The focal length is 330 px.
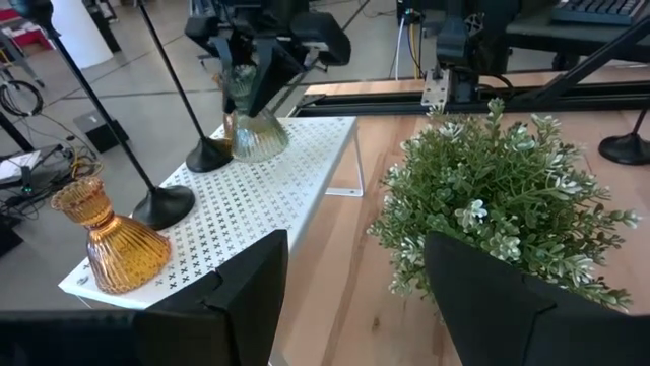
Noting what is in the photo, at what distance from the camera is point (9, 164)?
2.86 m

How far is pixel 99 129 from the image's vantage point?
9.579ft

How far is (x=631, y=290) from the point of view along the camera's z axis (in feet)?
1.15

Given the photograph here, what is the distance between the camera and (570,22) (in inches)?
28.54

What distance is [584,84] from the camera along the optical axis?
63.1cm

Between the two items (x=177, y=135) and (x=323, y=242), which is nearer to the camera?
(x=323, y=242)

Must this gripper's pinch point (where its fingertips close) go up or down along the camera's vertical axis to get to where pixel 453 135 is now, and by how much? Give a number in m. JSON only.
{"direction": "up", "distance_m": 0.063}

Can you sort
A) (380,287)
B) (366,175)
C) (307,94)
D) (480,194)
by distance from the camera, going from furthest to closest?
(307,94) > (366,175) > (380,287) > (480,194)

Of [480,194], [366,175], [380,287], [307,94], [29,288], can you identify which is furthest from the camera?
[29,288]

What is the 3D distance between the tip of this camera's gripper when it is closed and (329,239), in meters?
0.38

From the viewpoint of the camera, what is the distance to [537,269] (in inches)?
9.87

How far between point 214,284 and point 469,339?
0.203 feet

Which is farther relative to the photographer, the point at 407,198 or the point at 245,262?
the point at 407,198

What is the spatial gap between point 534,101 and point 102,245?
700 millimetres

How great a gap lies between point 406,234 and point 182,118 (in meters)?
3.19

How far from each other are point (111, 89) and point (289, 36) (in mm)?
4565

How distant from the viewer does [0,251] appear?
6.853ft

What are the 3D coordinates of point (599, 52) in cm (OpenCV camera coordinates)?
(45.9, -22.4, 55.0)

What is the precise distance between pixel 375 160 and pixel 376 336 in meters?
0.33

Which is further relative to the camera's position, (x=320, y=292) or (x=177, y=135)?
(x=177, y=135)

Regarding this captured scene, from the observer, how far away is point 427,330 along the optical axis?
0.35m

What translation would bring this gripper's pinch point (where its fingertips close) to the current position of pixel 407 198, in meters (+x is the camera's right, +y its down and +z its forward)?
(0.060, -0.007, 0.181)

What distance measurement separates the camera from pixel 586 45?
67.4 centimetres

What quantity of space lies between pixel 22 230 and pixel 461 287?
3.03m

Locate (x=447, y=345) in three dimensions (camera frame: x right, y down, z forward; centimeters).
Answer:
(12.4, 16.6, 34.0)

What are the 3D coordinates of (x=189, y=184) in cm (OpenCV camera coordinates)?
(-17.3, -0.1, 40.8)

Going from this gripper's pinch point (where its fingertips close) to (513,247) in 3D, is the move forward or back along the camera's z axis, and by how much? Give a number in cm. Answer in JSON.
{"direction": "forward", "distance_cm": 12.1}
